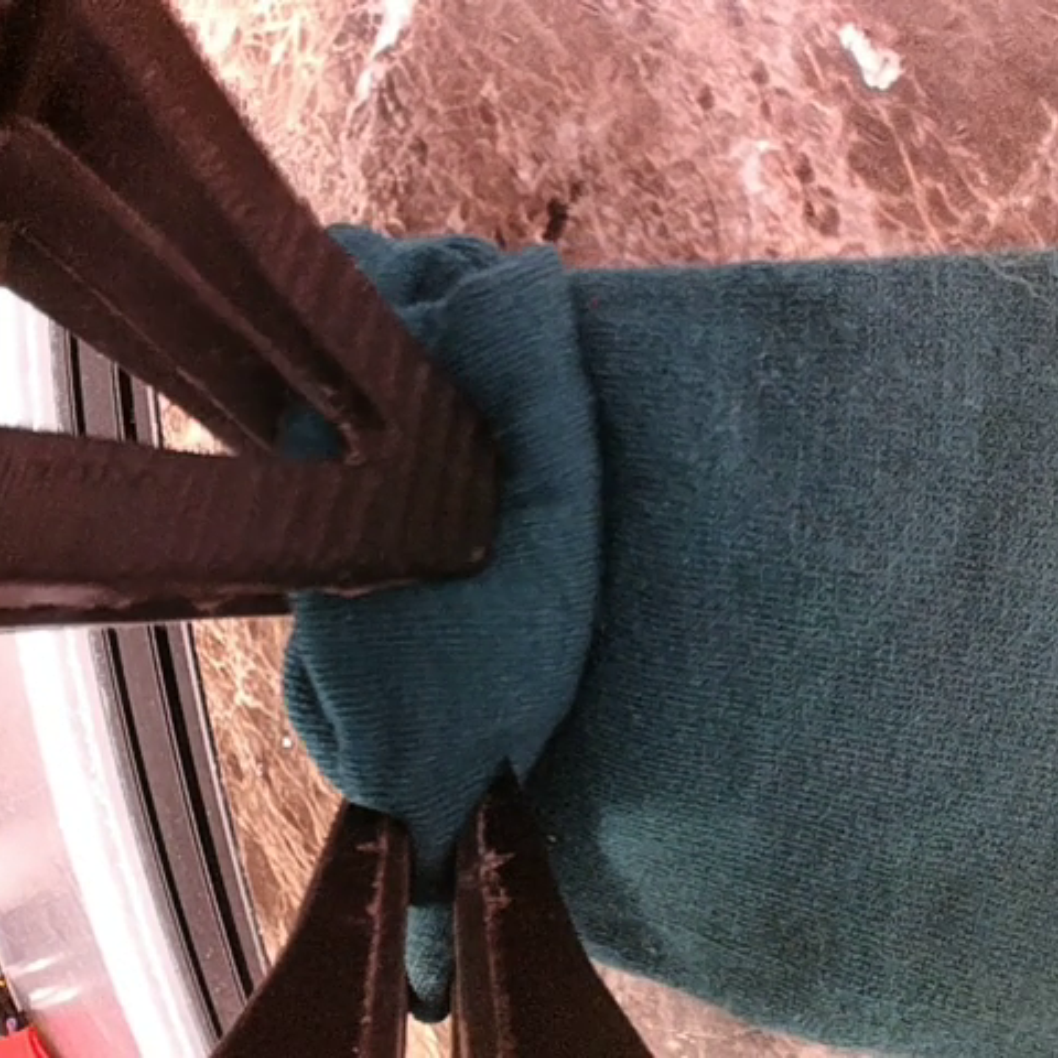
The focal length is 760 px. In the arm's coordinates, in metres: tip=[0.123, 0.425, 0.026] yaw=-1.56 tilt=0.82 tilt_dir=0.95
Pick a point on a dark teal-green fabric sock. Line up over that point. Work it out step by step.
Dark teal-green fabric sock: at (803, 640)
Where the gripper would land: (504, 760)
Error right in the image ≈ 0.034 m
Error up in the image ≈ 0.023 m
Image right, in the arm's axes = (cos(yaw), sin(yaw)) = (cos(-1.56), sin(-1.56)) = (0.011, -1.000)
Image up, in the arm's axes = (-sin(yaw), cos(yaw)) = (1.000, 0.011)
Move = error right × image right + error up × image up = 0.034 × (0.011, -1.000) + 0.023 × (1.000, 0.011) = (0.023, -0.034) m
Target = tip + move = (0.123, 0.425) + (0.023, -0.034) = (0.146, 0.391) m
Distance to move = √(0.023² + (-0.034)²) = 0.041 m
Lined up before moving (within 0.02 m)? 0.041 ≥ 0.02, so no
